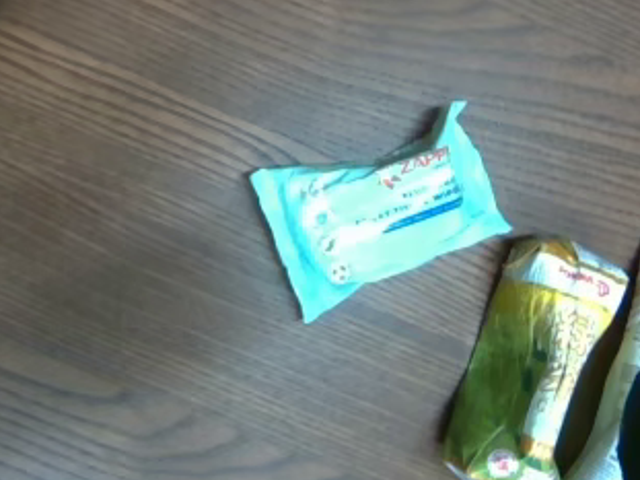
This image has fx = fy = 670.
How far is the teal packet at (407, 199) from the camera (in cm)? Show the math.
Actual size ≈ 12.2 cm
Endpoints: (276, 249), (484, 171)
Size in pixels = √((484 - 276)² + (249 - 171)²) = 222 px
Distance = focal length · actual size / size in pixels = 670 · 12.2 / 222 = 36.8 cm
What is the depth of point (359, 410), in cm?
37.4
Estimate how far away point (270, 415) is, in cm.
37.0
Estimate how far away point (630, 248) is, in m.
0.394
